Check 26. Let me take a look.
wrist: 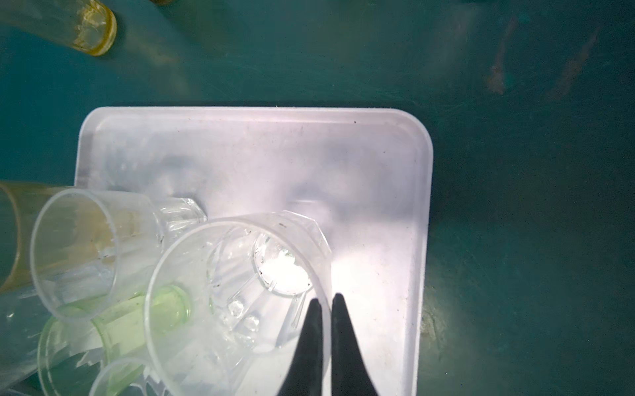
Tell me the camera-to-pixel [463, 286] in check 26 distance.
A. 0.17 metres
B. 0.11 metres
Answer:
A. 0.17 metres
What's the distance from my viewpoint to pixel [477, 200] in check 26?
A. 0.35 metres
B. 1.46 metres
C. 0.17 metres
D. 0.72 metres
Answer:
C. 0.17 metres
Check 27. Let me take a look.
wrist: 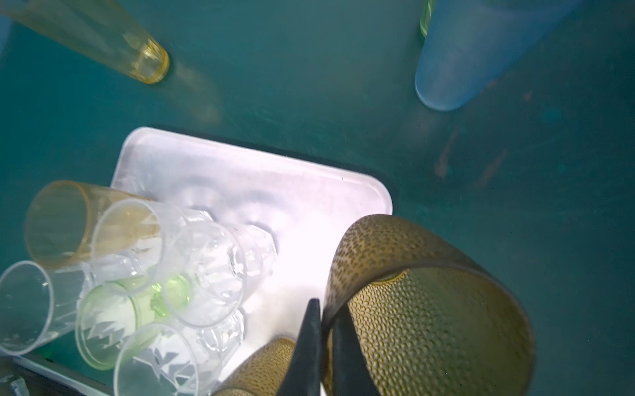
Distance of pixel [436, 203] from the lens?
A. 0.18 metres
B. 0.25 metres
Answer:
B. 0.25 metres
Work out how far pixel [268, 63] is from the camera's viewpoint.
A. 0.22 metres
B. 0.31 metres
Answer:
B. 0.31 metres
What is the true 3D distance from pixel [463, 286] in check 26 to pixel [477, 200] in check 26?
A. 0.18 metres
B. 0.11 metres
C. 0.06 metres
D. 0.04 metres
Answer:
C. 0.06 metres
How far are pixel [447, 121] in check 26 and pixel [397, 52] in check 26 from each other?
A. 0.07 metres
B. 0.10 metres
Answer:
A. 0.07 metres
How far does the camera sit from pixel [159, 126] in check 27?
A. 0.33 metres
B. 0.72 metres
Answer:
A. 0.33 metres
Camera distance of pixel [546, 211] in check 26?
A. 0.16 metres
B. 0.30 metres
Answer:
A. 0.16 metres
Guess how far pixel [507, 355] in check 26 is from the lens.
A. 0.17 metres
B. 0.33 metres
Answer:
A. 0.17 metres
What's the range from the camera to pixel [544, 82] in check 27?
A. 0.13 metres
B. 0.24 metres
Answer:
B. 0.24 metres
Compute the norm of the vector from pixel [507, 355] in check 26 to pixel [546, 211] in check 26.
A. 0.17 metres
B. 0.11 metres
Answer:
B. 0.11 metres
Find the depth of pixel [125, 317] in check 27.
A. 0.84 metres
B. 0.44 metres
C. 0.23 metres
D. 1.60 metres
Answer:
C. 0.23 metres
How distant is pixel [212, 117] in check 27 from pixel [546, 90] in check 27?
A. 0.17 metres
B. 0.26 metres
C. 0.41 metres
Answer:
C. 0.41 metres
